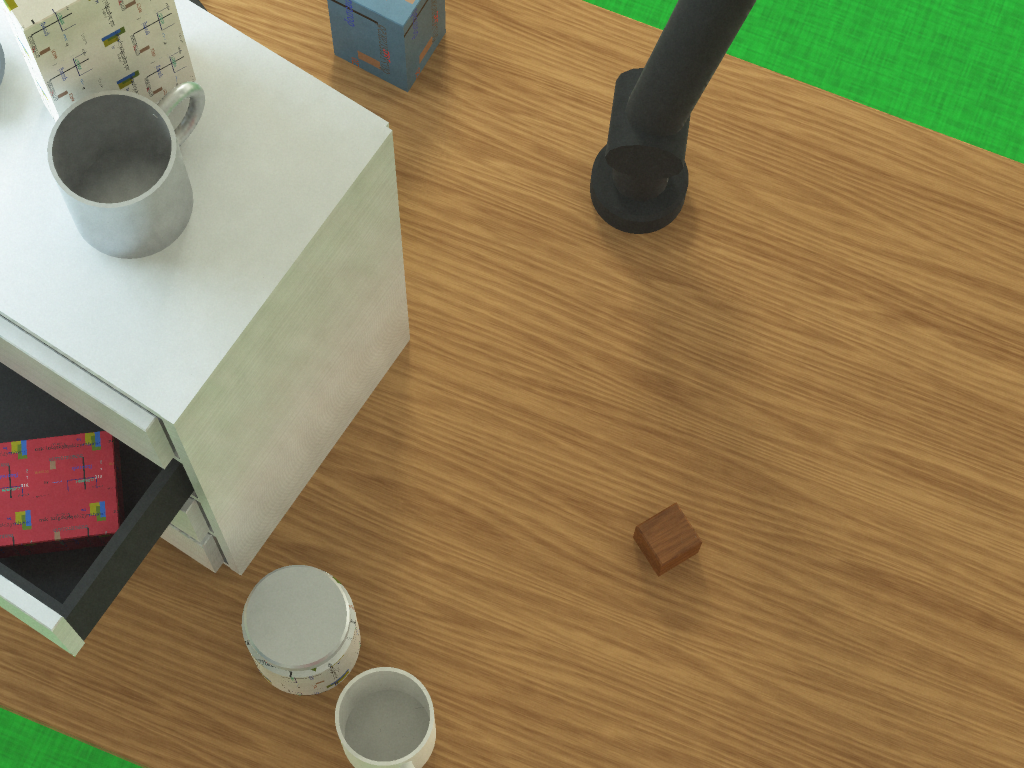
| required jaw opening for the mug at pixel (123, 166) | 0.09 m |
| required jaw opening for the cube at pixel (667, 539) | 0.04 m |
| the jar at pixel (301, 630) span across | 0.08 m |
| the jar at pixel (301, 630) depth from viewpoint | 1.64 m |
